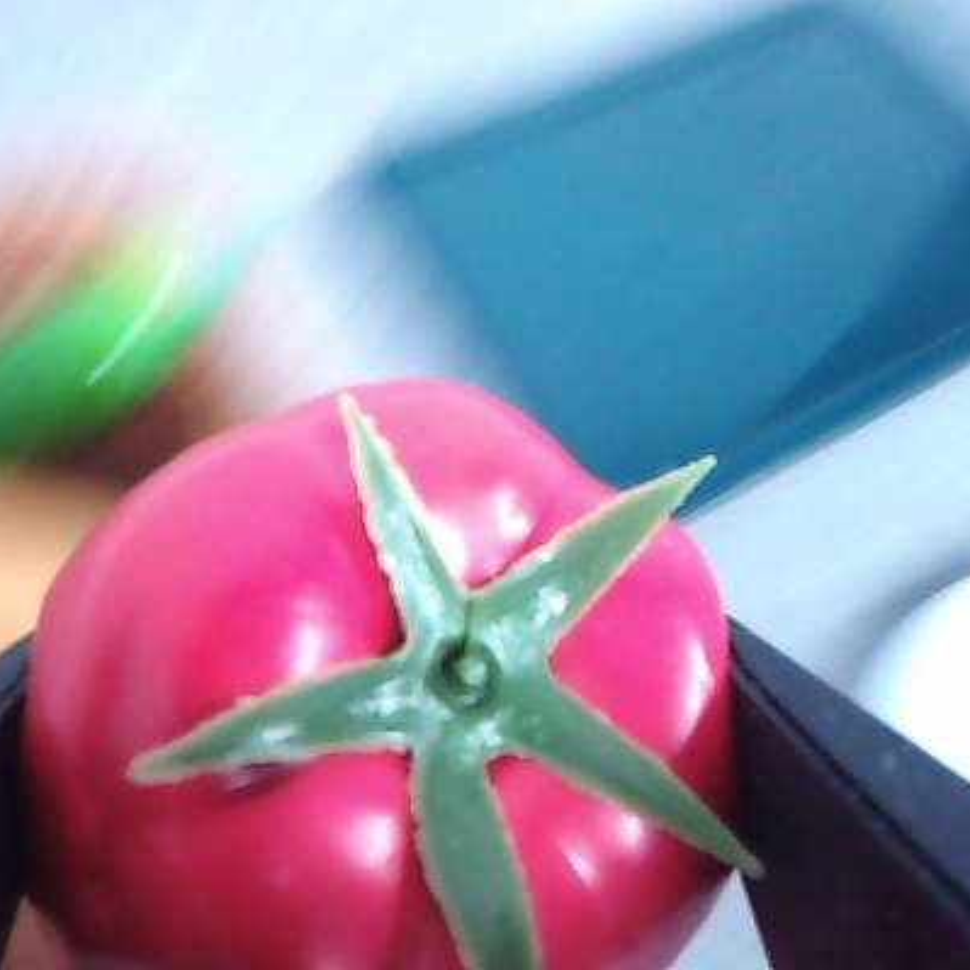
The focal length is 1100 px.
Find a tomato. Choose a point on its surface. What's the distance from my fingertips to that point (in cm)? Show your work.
Where the fingertips would meet: pixel (394, 653), depth ≈ 12.3 cm
Tomato: pixel (256, 643), depth ≈ 8.5 cm
Ahead = object depth − fingertip depth = 8.5 − 12.3 = -3.8 cm
Right of the fingertips ≈ -1.1 cm
Down from the fingertips ≈ -1.0 cm
Straight-line distance = √(ahead² + right² + down²) = √((-3.8)² + (-1.1)² + (-1.0)²) = 4.1 cm
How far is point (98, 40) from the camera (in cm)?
39.7
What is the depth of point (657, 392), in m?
0.341
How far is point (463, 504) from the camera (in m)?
0.095
